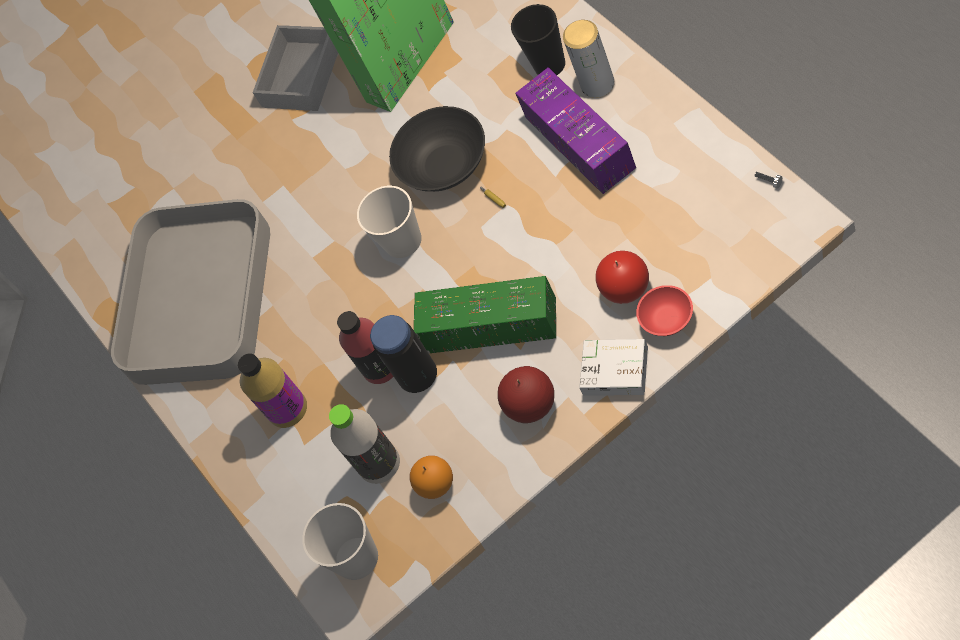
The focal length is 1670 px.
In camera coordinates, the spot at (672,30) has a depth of three hundred forty-five centimetres.
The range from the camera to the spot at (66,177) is two hundred seventy-eight centimetres.
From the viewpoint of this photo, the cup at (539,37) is two hundred sixty centimetres away.
